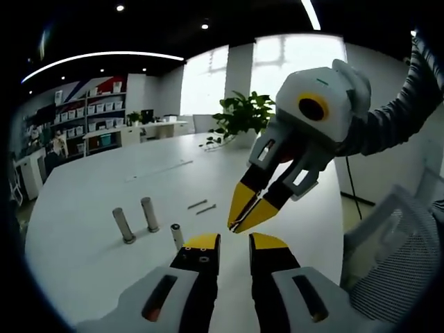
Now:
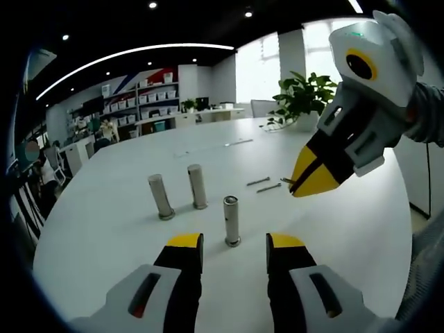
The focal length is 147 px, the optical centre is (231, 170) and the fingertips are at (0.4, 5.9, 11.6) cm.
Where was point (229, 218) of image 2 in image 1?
[176, 239]
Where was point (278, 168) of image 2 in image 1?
[216, 188]
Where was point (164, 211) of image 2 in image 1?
[127, 236]
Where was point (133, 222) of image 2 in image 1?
[103, 247]
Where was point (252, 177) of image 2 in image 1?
[193, 200]
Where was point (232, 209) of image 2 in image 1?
[177, 234]
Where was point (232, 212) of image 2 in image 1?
[177, 235]
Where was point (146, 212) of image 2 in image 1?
[111, 239]
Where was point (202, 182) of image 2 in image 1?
[153, 211]
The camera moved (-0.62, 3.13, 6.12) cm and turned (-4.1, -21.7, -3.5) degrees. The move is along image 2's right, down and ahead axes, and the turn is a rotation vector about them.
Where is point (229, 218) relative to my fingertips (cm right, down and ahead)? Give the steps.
In image 1: (176, 239)
Lens distortion: too large to triangulate
Depth by eye ≈ 13.6 cm
Right of the camera ≈ -0.2 cm
Down from the camera ≈ 4.6 cm
From the fingertips = (right, down, depth) − fingertips = (-0.2, 4.6, 13.6) − (0.4, 5.9, 11.6) = (-0.6, -1.3, 2.0) cm
Between the fingers? no
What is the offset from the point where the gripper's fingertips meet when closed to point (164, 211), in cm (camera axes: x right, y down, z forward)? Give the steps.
In image 1: (127, 236)
Lens distortion: too large to triangulate
Depth by eye ≈ 18.6 cm
Right of the camera ≈ -9.3 cm
Down from the camera ≈ 5.8 cm
From the fingertips = (right, down, depth) − fingertips = (-9.3, 5.8, 18.6) − (0.4, 5.9, 11.6) = (-9.7, -0.1, 7.0) cm
Between the fingers? no
